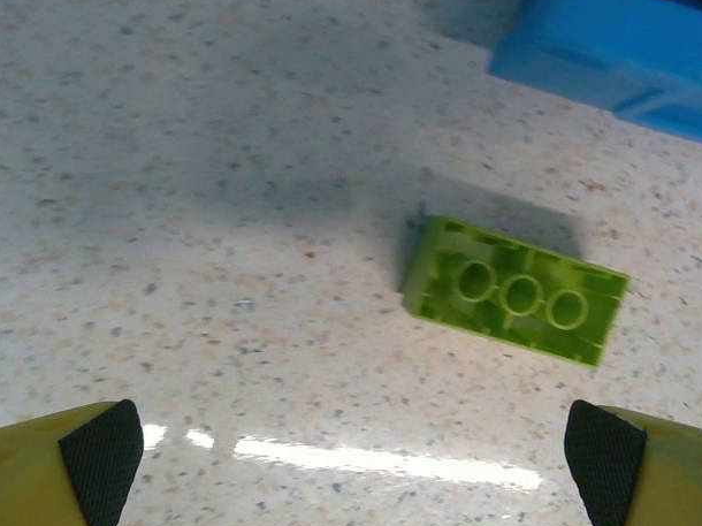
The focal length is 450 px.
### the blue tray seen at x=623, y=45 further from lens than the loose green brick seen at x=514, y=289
No.

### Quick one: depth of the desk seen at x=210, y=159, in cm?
14.5 cm.

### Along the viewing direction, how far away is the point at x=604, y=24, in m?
0.096 m.

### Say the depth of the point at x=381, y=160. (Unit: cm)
15.0 cm.

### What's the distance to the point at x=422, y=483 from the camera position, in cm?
16.6 cm.

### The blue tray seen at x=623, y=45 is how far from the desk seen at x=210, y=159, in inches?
4.6 in.

